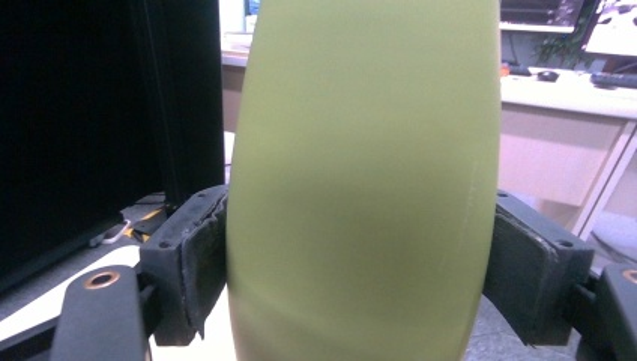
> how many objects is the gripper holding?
just one
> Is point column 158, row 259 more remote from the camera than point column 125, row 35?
Nope
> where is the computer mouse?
on the desk in the background
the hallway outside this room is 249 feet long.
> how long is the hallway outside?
249 feet
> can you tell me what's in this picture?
a smooth olive green object, maybe a bottle or vase, is held between two dark gripper fingers, with a dark panel on the left and an office desk in the background.
